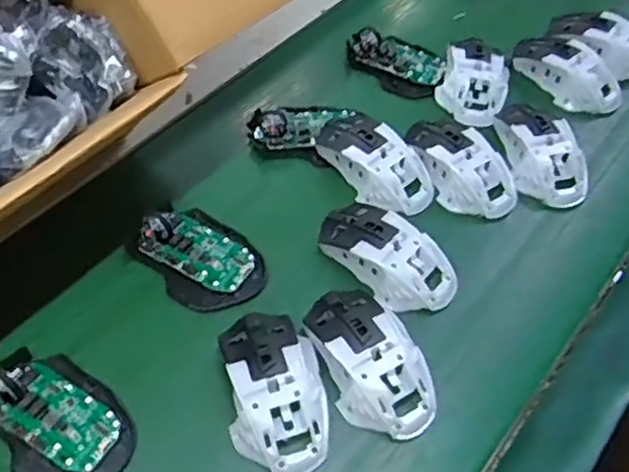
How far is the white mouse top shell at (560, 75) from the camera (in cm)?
69.8
